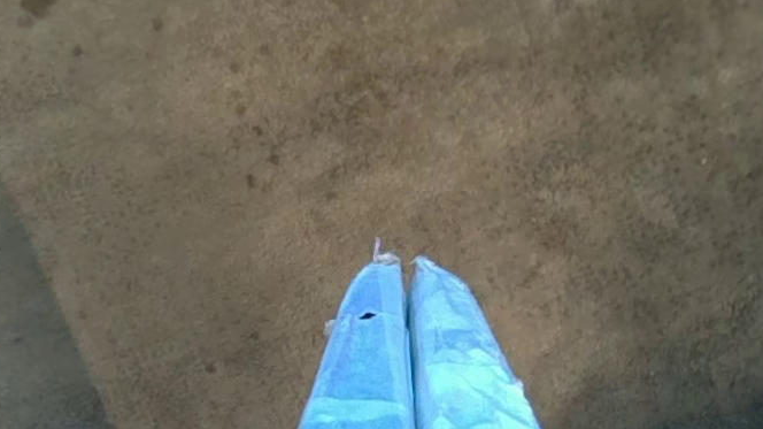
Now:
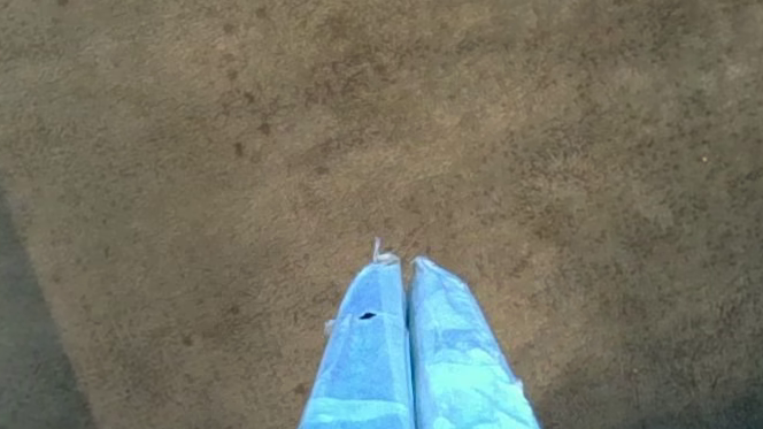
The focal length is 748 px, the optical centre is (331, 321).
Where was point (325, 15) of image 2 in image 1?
[325, 48]
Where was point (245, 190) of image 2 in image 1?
[258, 219]
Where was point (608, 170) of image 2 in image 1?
[609, 178]
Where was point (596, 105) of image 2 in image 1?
[593, 116]
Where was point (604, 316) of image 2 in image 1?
[617, 321]
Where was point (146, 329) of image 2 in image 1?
[170, 359]
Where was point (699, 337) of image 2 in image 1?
[713, 337]
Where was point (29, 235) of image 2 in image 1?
[54, 274]
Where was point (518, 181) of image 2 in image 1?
[522, 194]
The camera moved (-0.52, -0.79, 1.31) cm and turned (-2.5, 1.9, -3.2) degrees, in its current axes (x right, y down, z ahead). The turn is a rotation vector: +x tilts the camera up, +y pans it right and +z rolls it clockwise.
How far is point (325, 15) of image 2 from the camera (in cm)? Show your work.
Match in image 1: (325, 48)
Lens distortion: small
Corrected for the turn = (325, 48) rotated by (2.5, -1.9, 3.2) degrees = (316, 10)
Disparity in x = 316 − 325 = -9 px, too small to triangulate
Depth by eye ≈ 43.9 cm
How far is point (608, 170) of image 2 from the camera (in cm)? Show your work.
Match in image 1: (609, 178)
Lens distortion: small
Corrected for the turn = (609, 178) rotated by (2.5, -1.9, 3.2) degrees = (592, 161)
Disparity in x = 592 − 608 = -16 px
Pixels from centre = 592 − 331 = 261 px
Depth = (focal length × move right − pixels from centre × move ahead) ÷ disparity = (748 × (-0.52) − 261 × 1.31) ÷ (-16) = (-388.96 − 341.91) ÷ (-16) = -730.87 ÷ (-16) = 45.7 cm
